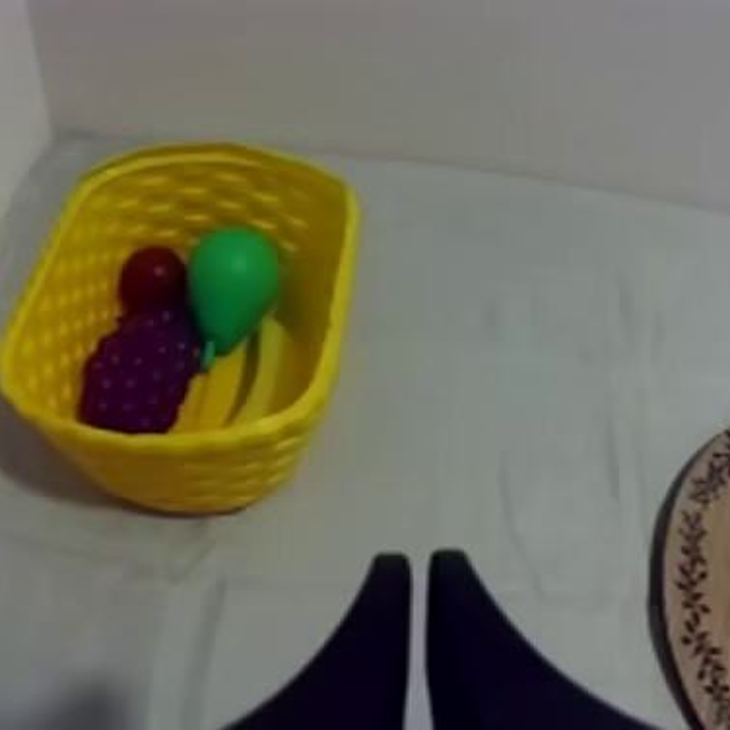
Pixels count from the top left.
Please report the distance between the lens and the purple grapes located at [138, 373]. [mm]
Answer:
approximately 434 millimeters
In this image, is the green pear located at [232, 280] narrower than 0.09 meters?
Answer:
yes
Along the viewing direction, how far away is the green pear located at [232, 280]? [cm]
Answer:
approximately 46.6 centimeters
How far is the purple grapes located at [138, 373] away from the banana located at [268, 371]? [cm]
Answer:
approximately 9.4 centimeters
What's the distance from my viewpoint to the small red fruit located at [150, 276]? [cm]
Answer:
approximately 47.9 centimeters
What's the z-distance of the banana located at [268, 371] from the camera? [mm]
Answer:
approximately 498 millimeters
